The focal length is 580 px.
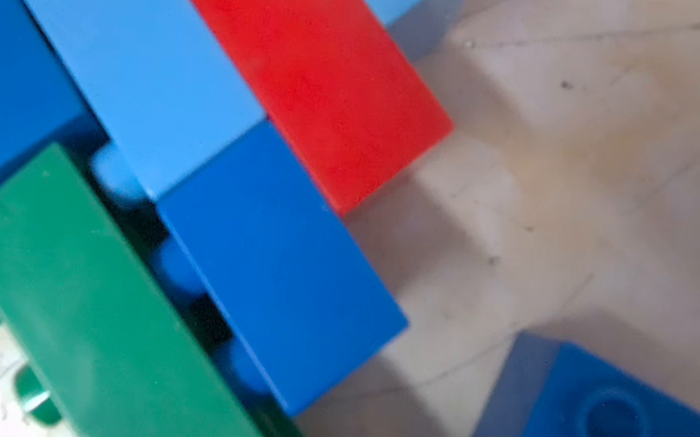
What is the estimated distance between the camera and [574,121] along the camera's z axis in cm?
11.6

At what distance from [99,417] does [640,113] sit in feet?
0.347

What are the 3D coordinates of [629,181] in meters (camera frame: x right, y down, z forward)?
(0.050, -0.006, 0.115)

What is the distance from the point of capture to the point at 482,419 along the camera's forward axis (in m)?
0.106

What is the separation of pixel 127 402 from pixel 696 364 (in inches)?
3.81

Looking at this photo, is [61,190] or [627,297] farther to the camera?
[627,297]

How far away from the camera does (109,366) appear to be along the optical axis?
74 millimetres

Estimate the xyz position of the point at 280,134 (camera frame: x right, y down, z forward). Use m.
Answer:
(-0.010, -0.011, 0.080)

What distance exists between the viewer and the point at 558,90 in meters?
0.116

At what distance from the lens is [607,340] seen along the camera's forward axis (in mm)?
112

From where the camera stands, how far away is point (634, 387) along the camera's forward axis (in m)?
0.091

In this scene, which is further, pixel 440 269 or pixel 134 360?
pixel 440 269

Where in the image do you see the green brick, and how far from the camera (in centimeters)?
(147, 414), 7.4 centimeters

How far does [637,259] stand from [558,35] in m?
0.041

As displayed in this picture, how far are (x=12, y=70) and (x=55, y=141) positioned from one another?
11 mm

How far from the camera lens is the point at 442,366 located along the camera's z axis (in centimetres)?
10.9

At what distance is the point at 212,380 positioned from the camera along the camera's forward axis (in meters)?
0.076
